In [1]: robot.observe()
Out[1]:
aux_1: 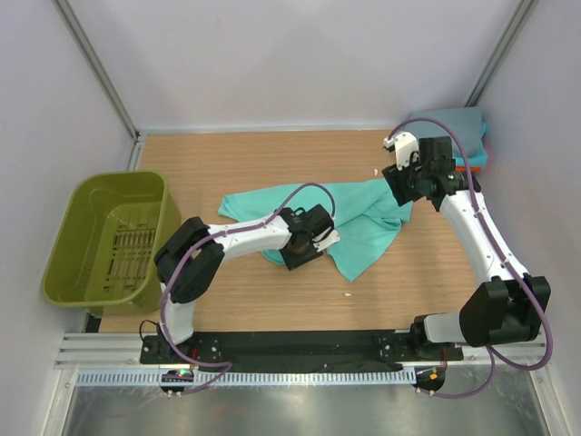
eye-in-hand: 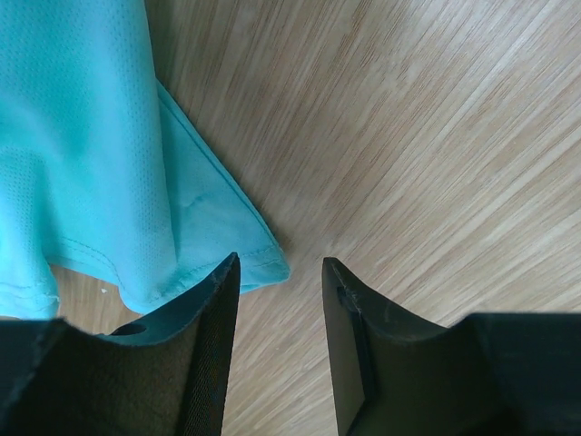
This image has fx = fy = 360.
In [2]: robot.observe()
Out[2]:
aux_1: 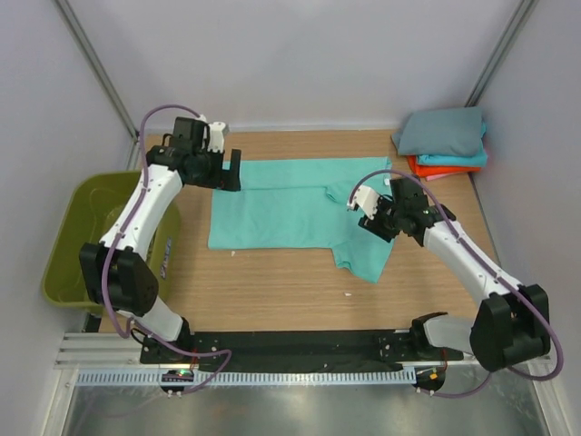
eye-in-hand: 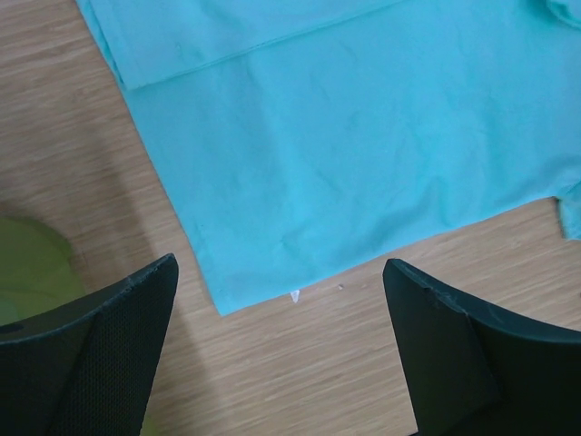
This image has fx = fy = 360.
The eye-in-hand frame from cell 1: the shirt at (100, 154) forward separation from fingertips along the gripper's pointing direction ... 2.4 centimetres
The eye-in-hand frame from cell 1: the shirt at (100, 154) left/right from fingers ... Left 6.9 centimetres
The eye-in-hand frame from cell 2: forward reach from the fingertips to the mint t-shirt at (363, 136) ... 18.5 centimetres
